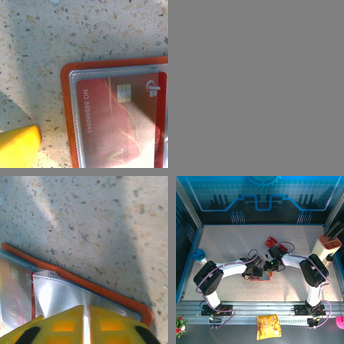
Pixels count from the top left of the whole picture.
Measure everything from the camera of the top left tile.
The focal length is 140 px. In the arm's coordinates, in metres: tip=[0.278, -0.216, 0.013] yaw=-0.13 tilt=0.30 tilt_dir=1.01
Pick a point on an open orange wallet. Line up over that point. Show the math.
Open orange wallet: pixel (65, 105)
Spot straight below the gripper: (106, 133)
Offset right in the image ≈ -0.027 m
Offset up in the image ≈ 0.021 m
Image right, in the arm's axes = (cos(yaw), sin(yaw)) = (cos(-0.13), sin(-0.13)) = (0.992, -0.130)
Image up, in the arm's axes = (-sin(yaw), cos(yaw)) = (0.130, 0.992)
Move = offset right × image right + offset up × image up = -0.027 × (0.992, -0.130) + 0.021 × (0.130, 0.992) = (-0.024, 0.024) m
New position = tip + move = (0.278, -0.216) + (-0.024, 0.024) = (0.254, -0.192) m
Distance to move = √((-0.024)² + 0.024²) = 0.034 m
Lined up to begin with (within 0.02 m)? 0.034 ≥ 0.02, so no
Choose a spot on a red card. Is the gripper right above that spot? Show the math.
Red card: pixel (97, 116)
Spot straight below the gripper: (106, 133)
Offset right in the image ≈ -0.006 m
Offset up in the image ≈ 0.016 m
Image right, in the arm's axes = (cos(yaw), sin(yaw)) = (cos(-0.13), sin(-0.13)) = (0.992, -0.130)
Image up, in the arm's axes = (-sin(yaw), cos(yaw)) = (0.130, 0.992)
Move = offset right × image right + offset up × image up = -0.006 × (0.992, -0.130) + 0.016 × (0.130, 0.992) = (-0.004, 0.017) m
New position = tip + move = (0.278, -0.216) + (-0.004, 0.017) = (0.274, -0.199) m
Distance to move = √((-0.004)² + 0.017²) = 0.017 m
Lined up (within 0.02 m)? 0.017 < 0.02, so yes
